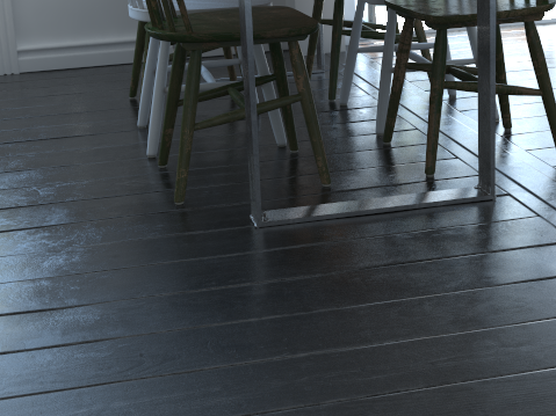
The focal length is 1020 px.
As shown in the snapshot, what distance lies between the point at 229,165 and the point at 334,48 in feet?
2.84

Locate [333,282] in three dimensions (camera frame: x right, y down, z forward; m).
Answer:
(0.12, 0.15, 2.14)

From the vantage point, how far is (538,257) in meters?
2.21

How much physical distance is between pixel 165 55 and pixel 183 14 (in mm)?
515

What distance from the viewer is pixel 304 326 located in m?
1.95

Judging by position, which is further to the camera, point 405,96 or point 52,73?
point 52,73

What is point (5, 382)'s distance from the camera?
180 centimetres

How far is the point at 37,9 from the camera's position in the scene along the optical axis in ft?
14.6

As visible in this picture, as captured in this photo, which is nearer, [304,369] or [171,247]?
[304,369]

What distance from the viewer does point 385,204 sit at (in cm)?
255

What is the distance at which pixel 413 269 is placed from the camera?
7.17 feet

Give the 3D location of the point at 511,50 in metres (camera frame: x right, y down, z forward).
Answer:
(1.02, -0.69, 4.43)

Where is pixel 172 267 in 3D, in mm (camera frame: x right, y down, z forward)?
(-232, 129, 2264)

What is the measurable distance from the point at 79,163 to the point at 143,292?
1.04 metres

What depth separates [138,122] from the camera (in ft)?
11.3

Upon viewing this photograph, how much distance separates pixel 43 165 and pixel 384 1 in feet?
3.71

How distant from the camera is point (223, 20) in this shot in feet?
8.98

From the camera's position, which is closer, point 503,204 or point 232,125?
point 503,204

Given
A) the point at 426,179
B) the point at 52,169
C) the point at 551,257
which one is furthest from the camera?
the point at 52,169

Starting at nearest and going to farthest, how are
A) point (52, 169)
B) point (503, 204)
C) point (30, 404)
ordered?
point (30, 404), point (503, 204), point (52, 169)

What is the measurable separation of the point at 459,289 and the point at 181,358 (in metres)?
0.59

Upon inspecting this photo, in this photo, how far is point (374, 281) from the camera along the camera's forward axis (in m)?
2.14

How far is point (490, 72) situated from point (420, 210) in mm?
379
